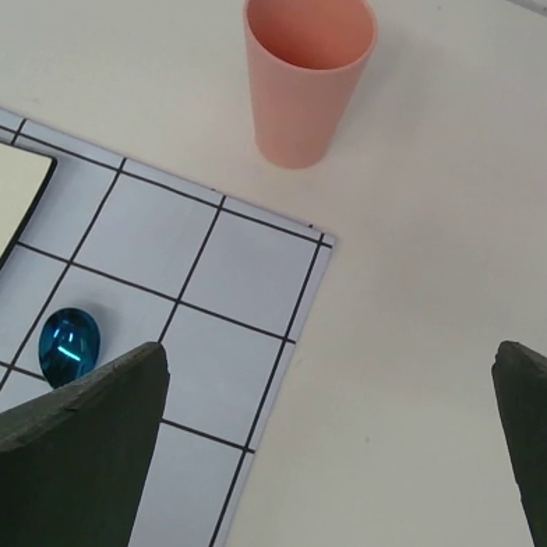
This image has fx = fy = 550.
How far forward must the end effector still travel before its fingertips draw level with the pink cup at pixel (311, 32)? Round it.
32 cm
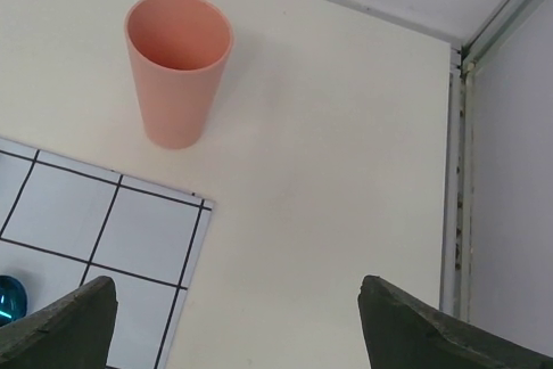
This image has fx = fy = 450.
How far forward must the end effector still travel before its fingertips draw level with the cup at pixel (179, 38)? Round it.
31 cm
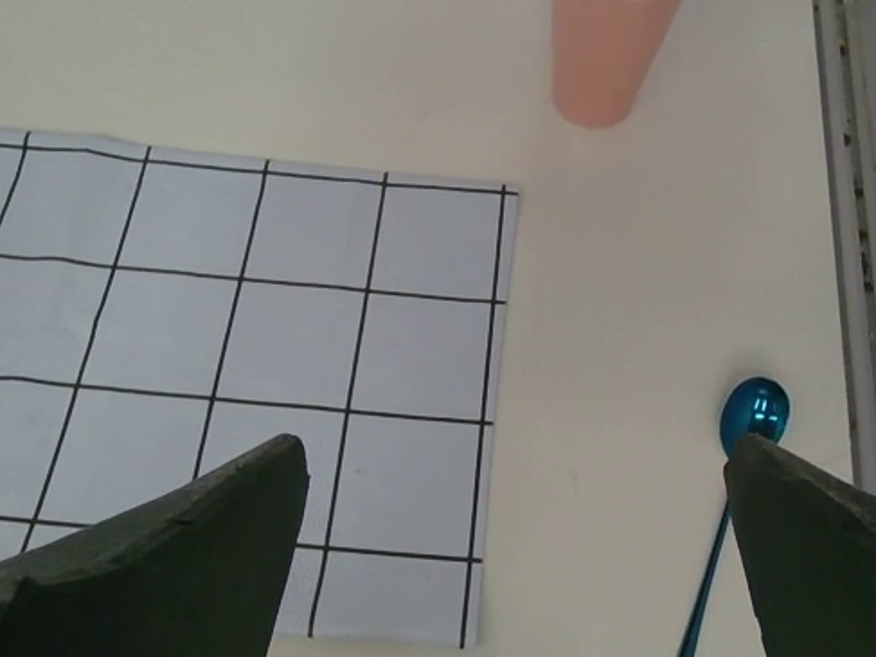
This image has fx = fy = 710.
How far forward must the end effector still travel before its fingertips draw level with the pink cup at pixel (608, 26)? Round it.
34 cm
